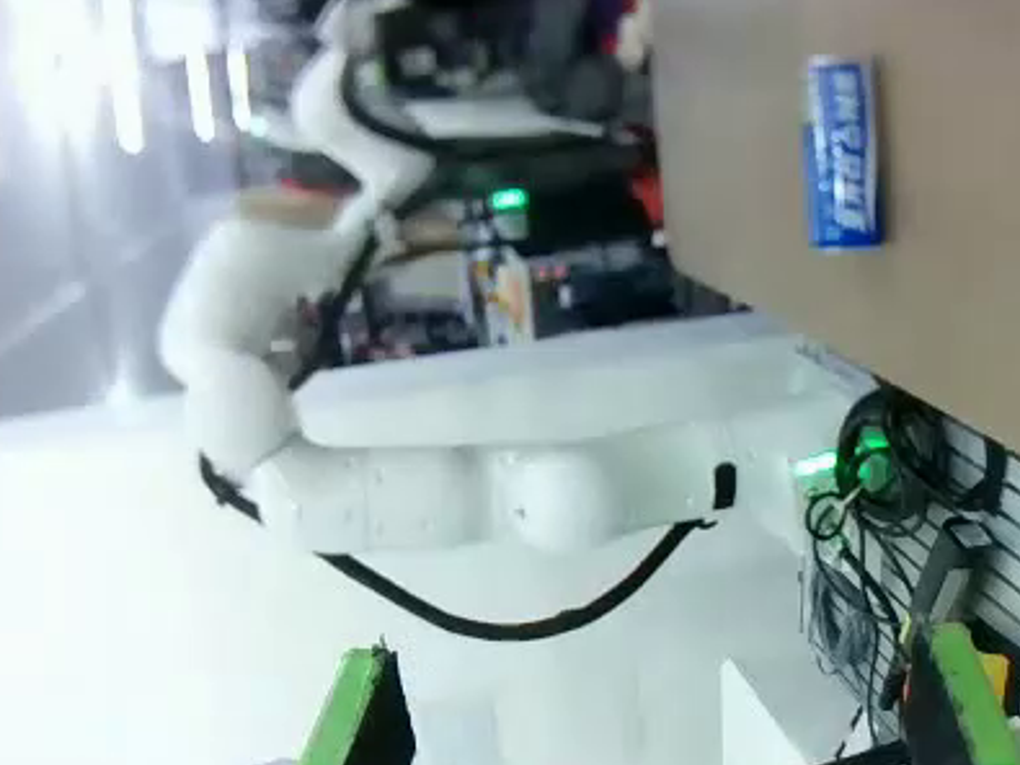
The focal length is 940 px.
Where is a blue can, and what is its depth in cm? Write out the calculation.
Pixel: (843, 143)
Endpoints: (838, 57), (845, 248)
Size in the image = √((845 - 838)² + (248 - 57)²) = 191 px
True size ≈ 12.9 cm
Distance = focal length × true size / size in the image = 940 × 12.9 / 191 = 63.5 cm
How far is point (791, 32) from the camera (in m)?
0.70
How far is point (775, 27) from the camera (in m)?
0.72
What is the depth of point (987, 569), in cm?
75.4
